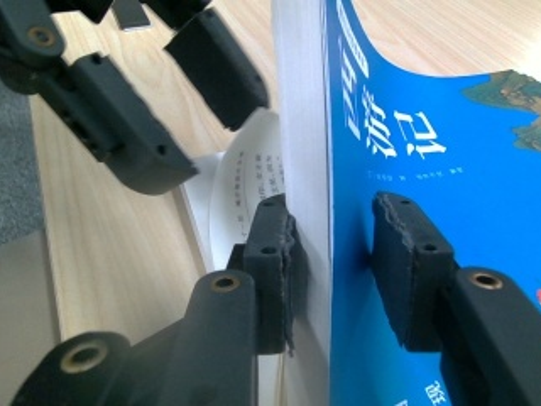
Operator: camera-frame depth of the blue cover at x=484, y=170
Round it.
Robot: 20 cm
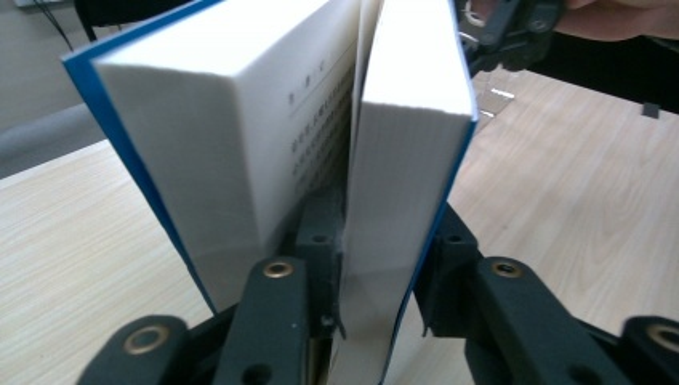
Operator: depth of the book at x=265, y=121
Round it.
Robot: 7 cm
